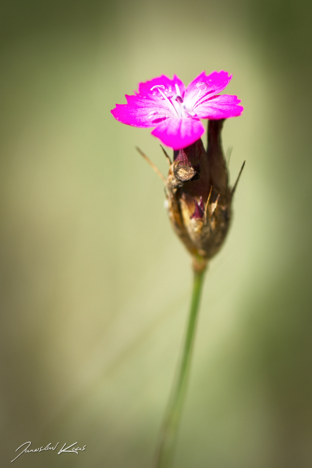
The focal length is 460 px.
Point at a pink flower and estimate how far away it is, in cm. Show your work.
Location: (179, 107)
Opposite edges: (114, 117), (237, 98)
Size in pixels = √((237 − 114)² + (117 − 98)²) = 124 px
Physical size ≈ 1.9 cm
Distance = focal length × physical size ÷ size in pixels = 460 × 1.9 ÷ 124 = 7.0 cm
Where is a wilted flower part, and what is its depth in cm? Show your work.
Location: (200, 195)
Opposite edges: (198, 267), (210, 121)
Size in pixels = √((210 − 198)² + (267 − 121)²) = 146 px
Physical size ≈ 2.4 cm
Distance = focal length × physical size ÷ size in pixels = 460 × 2.4 ÷ 146 = 7.6 cm
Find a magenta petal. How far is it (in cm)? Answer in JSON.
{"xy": [142, 111], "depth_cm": 7.1}
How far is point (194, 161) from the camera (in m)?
0.071
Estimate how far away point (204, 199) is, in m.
0.075
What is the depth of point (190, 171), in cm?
7.1
